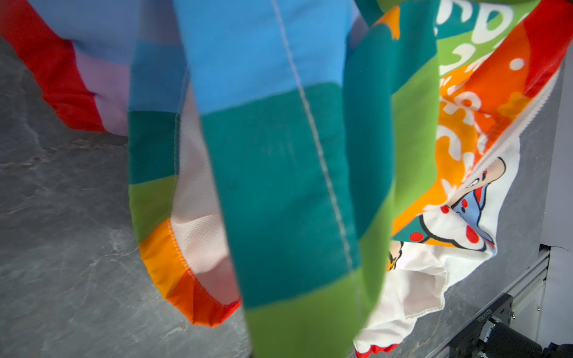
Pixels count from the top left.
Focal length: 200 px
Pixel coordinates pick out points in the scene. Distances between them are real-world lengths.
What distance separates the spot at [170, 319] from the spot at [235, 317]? 0.046 m.
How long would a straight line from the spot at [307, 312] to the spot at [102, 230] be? 0.136 m.
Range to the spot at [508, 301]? 0.386 m.
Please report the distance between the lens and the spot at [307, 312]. 0.049 m.
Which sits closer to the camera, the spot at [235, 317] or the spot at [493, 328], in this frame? The spot at [235, 317].
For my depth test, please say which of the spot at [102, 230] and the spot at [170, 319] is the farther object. The spot at [170, 319].
